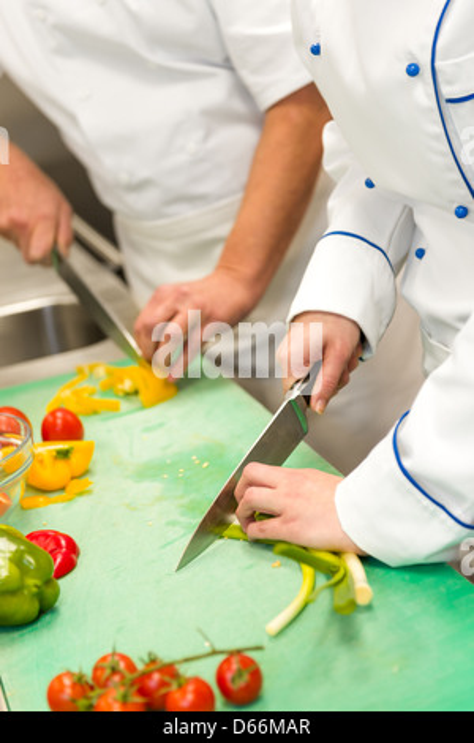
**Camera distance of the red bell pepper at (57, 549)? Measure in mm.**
1319 mm

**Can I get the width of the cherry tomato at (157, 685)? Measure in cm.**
3.5 cm

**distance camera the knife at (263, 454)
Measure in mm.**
1339 mm

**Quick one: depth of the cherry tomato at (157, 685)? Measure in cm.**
113.0 cm

